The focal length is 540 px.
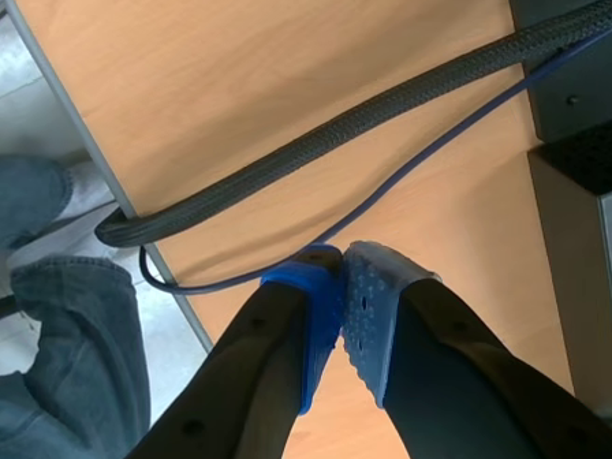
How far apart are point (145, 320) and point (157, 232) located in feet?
2.956

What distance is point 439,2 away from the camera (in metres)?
0.283

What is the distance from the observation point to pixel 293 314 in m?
0.098

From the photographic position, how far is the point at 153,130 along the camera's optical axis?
0.299 m

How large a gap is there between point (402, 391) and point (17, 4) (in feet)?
0.895

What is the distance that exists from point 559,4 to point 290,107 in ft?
0.488

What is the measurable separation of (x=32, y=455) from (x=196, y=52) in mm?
642

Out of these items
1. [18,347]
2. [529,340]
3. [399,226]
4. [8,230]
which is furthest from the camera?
[18,347]

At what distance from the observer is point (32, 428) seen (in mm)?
711

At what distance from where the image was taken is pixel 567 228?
11.87 inches

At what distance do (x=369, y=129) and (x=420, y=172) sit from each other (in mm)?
57

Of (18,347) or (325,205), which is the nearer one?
(325,205)

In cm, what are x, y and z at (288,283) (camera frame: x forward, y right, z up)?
(10.8, -0.3, -1.1)

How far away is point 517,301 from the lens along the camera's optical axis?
1.193ft

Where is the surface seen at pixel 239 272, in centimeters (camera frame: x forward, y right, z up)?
(34.0, -4.2, -2.7)

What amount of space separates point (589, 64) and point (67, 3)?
276mm

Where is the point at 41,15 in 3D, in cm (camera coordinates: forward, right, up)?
(27.1, -13.4, 10.9)

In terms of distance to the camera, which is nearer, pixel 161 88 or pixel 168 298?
pixel 161 88

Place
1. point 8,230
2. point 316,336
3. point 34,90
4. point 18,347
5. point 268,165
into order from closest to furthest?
point 316,336 → point 268,165 → point 8,230 → point 34,90 → point 18,347

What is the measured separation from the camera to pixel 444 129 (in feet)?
1.020

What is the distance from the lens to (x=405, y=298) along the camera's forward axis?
0.102 meters

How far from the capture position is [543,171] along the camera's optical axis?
305mm

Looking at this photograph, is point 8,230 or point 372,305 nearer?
point 372,305
